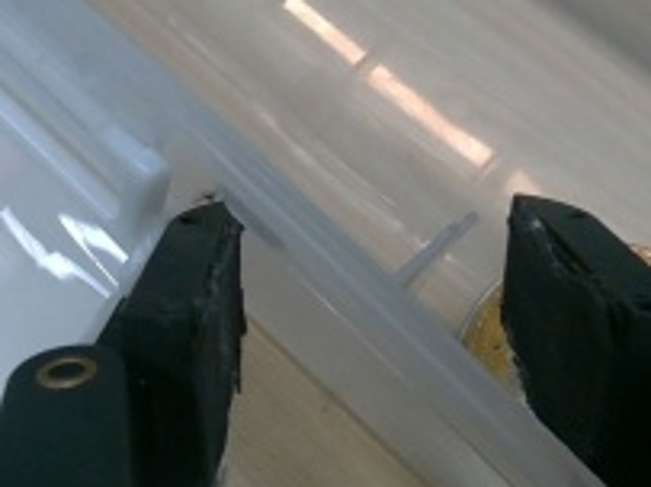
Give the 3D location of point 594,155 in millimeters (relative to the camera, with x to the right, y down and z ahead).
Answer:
(77, -25, 200)

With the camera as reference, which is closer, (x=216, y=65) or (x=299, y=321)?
(x=299, y=321)

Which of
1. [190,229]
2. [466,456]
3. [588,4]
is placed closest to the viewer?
[190,229]

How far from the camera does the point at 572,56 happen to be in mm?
209

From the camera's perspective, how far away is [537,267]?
0.091 meters

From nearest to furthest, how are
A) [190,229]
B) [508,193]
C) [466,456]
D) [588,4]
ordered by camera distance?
1. [190,229]
2. [466,456]
3. [508,193]
4. [588,4]

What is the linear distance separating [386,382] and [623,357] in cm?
10.7

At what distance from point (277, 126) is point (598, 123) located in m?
0.093

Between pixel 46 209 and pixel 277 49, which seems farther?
pixel 277 49

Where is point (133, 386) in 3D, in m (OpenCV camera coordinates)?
(-0.020, 0.015, 0.073)

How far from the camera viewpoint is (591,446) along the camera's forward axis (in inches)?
3.07

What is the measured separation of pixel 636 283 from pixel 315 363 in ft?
0.360

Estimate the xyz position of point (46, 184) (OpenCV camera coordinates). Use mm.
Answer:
(-74, -16, 184)

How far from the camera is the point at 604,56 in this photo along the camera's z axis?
21.0 centimetres

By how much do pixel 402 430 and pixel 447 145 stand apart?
0.260 feet

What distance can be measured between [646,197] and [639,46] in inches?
1.97

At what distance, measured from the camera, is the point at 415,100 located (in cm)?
20.2

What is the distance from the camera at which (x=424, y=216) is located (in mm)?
191

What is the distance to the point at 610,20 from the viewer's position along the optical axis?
8.43 inches

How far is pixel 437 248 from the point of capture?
0.619 feet

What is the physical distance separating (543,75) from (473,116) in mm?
27

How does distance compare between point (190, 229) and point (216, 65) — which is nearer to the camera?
point (190, 229)

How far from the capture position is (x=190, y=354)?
72 mm
